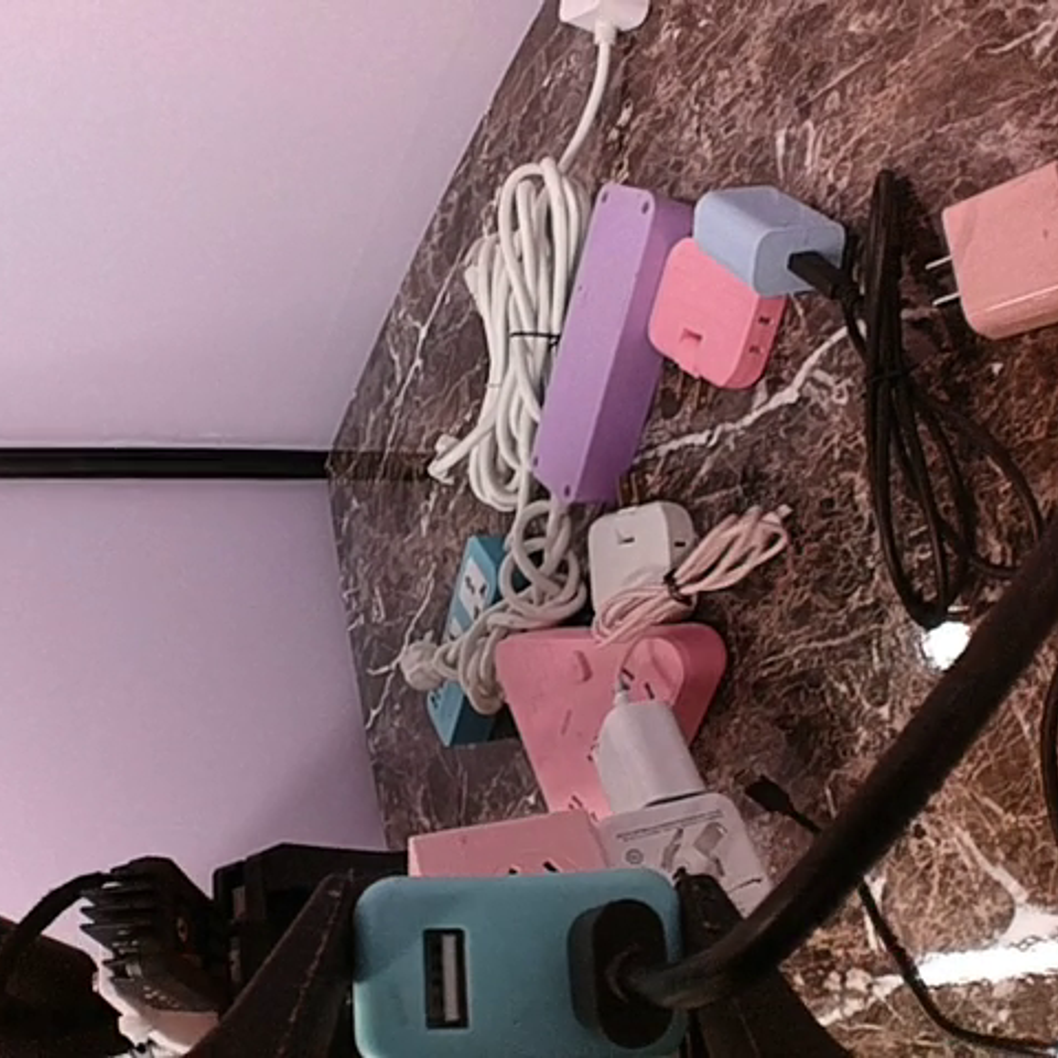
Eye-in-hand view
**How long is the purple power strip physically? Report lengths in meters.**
About 0.153 m

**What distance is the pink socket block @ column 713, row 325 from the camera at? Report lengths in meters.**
About 0.303 m

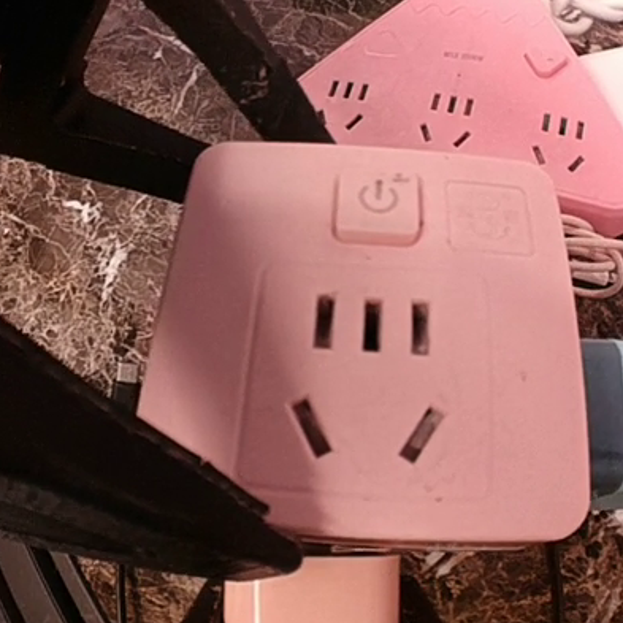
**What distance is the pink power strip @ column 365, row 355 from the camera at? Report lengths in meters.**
About 0.068 m

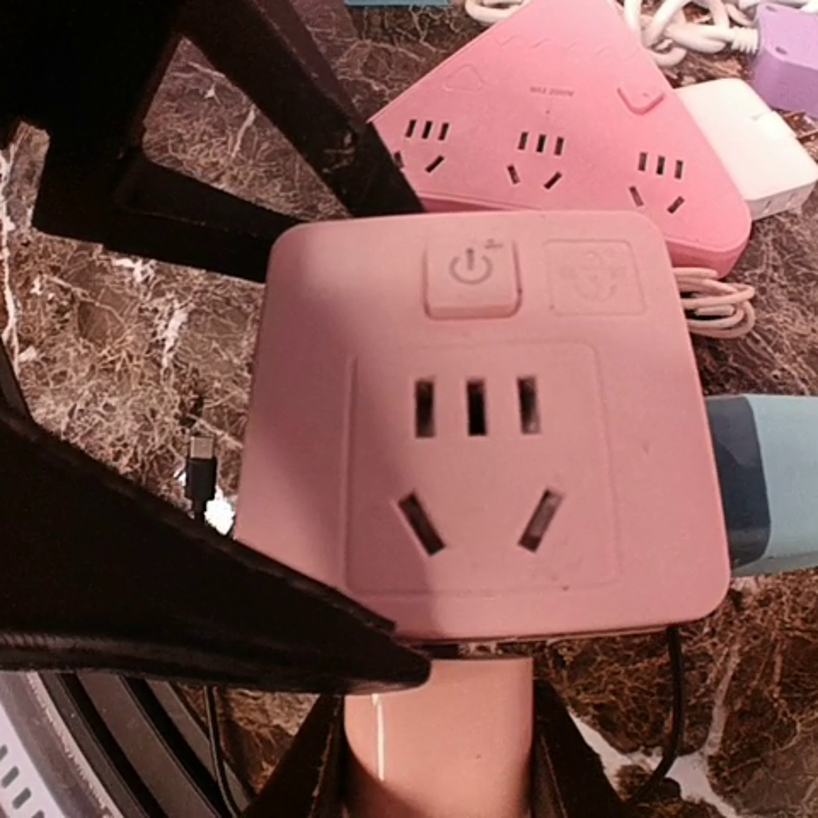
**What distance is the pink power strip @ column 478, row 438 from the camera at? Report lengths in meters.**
About 0.068 m

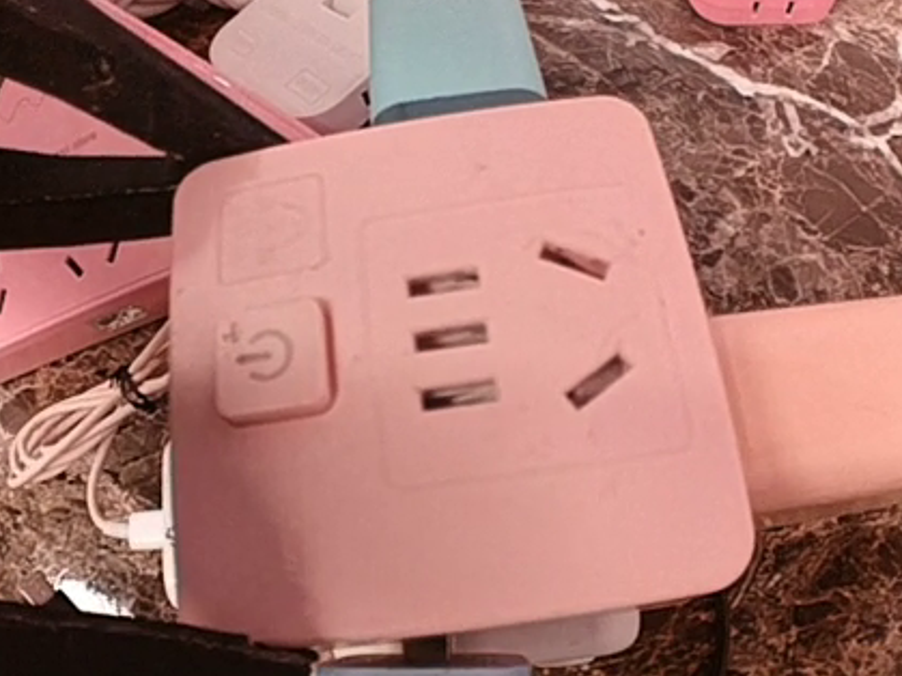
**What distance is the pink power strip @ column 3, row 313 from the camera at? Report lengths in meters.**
About 0.192 m

